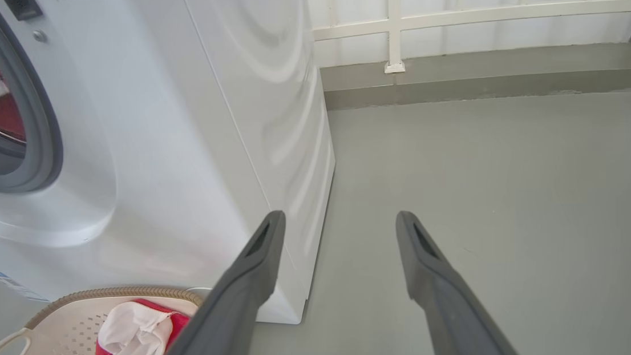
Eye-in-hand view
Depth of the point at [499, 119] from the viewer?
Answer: The point at [499, 119] sits about 78.3 centimeters away.
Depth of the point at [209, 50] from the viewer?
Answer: The point at [209, 50] sits about 22.9 centimeters away.
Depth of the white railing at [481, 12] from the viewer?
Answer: The white railing at [481, 12] sits about 84.0 centimeters away.
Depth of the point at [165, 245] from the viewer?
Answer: The point at [165, 245] sits about 33.6 centimeters away.
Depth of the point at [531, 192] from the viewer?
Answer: The point at [531, 192] sits about 56.6 centimeters away.
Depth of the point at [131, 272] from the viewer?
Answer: The point at [131, 272] sits about 40.1 centimeters away.
